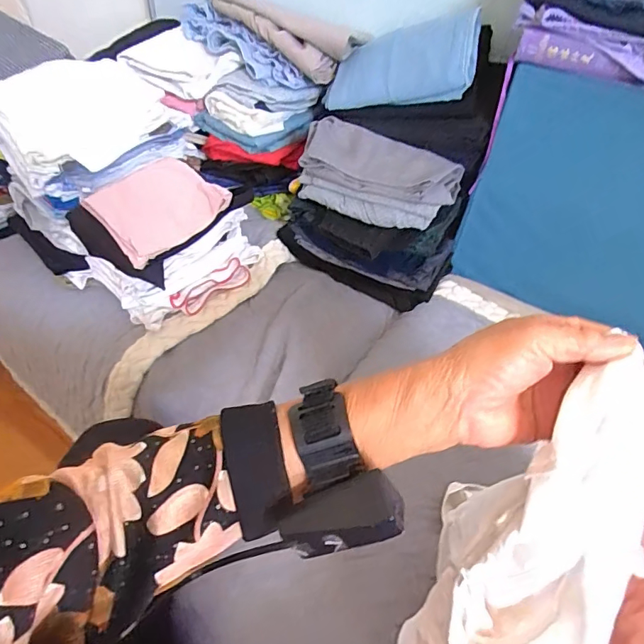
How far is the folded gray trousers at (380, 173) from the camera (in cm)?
73.4
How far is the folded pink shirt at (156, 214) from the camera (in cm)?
69.8
